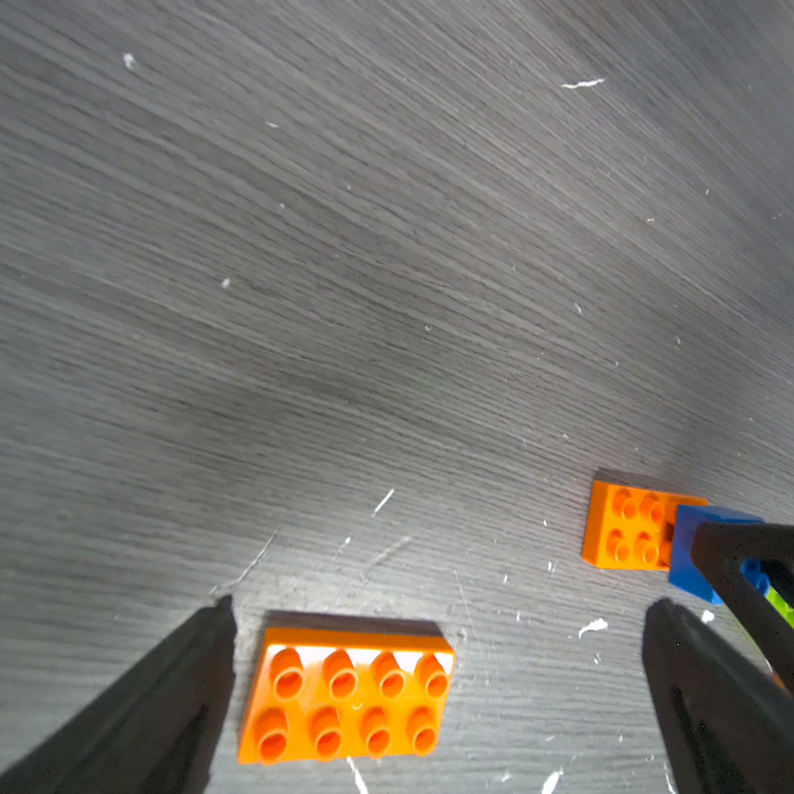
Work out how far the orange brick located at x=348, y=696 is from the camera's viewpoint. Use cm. 13.4
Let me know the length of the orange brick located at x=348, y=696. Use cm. 6.3
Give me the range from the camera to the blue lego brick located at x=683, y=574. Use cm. 17.9
